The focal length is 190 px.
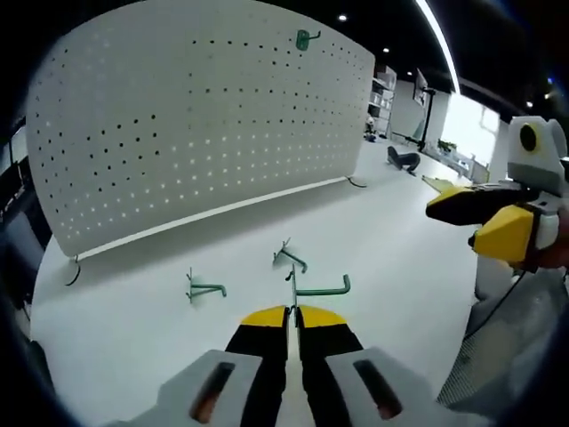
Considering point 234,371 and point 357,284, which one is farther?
point 357,284

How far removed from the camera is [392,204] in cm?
42.1

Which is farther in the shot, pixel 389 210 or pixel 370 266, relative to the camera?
pixel 389 210

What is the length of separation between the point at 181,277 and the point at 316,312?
0.19 meters

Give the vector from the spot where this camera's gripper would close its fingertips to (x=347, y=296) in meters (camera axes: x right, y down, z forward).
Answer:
(0.073, 0.045, 0.081)

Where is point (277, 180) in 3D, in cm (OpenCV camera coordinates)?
(-2.2, -7.4, 36.4)

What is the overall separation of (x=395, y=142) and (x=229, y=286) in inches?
75.18

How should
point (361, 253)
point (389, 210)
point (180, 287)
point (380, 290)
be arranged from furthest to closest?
point (389, 210), point (361, 253), point (380, 290), point (180, 287)

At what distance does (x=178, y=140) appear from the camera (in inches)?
8.32

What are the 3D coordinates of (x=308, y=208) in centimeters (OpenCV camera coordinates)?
(3.6, -1.8, 35.9)

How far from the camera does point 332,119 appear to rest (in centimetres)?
35.9

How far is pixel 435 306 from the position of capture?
7.26 inches

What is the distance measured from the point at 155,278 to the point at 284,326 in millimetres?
202

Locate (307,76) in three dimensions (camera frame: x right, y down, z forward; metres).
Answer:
(0.032, -0.252, 0.267)

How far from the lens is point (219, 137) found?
248mm

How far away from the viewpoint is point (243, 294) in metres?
0.20

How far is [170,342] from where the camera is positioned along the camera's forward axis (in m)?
0.13

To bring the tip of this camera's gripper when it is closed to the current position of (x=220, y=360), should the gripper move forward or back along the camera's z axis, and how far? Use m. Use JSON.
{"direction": "back", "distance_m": 0.075}

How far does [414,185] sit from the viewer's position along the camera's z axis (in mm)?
574

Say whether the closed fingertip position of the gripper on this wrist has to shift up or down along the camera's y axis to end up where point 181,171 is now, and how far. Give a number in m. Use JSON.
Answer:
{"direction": "up", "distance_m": 0.119}

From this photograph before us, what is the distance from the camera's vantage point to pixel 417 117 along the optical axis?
11.433ft

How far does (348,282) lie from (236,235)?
0.17 metres

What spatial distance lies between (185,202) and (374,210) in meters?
0.37

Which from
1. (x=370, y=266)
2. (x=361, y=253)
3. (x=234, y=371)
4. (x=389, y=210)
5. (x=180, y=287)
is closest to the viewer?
(x=234, y=371)

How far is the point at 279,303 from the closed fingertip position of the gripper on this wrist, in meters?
0.08

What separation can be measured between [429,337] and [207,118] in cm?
41.5

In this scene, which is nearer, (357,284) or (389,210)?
(357,284)
